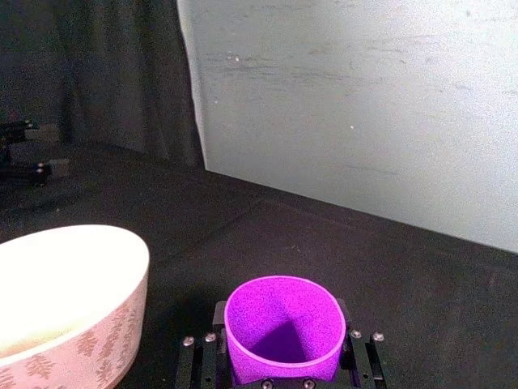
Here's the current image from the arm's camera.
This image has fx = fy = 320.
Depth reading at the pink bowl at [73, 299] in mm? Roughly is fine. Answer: 256
